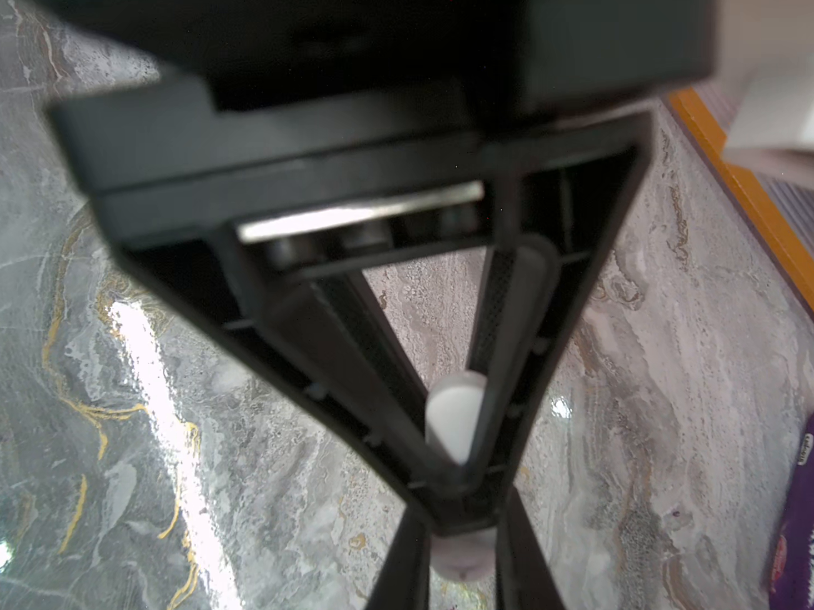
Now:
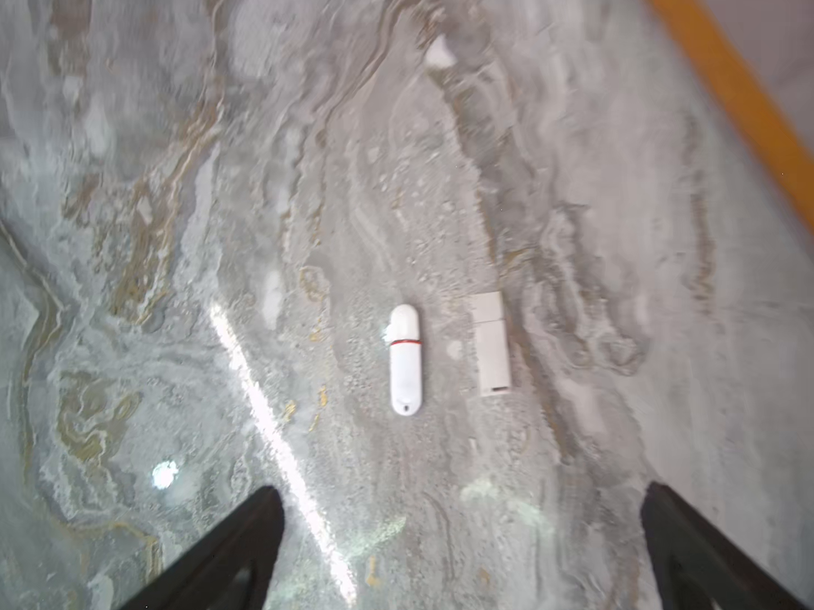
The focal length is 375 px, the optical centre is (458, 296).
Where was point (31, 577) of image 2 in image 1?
[34, 462]
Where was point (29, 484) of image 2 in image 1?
[50, 361]
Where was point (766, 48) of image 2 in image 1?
[709, 101]
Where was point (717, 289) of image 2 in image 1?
[691, 254]
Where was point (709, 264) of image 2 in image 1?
[684, 236]
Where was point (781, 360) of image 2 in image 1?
[737, 310]
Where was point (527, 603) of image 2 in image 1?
[561, 497]
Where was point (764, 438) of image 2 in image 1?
[731, 366]
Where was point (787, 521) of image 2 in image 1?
[753, 432]
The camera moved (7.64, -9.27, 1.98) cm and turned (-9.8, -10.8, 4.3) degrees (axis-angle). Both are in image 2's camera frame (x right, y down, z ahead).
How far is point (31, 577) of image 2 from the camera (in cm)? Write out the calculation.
Match in image 1: (34, 462)
Lens distortion: small, but non-square pixels can throw off triangulation
Depth ~ 21.1 cm
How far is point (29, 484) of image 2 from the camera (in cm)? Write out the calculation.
Match in image 1: (50, 361)
Lens distortion: small, but non-square pixels can throw off triangulation
Depth ~ 21.7 cm
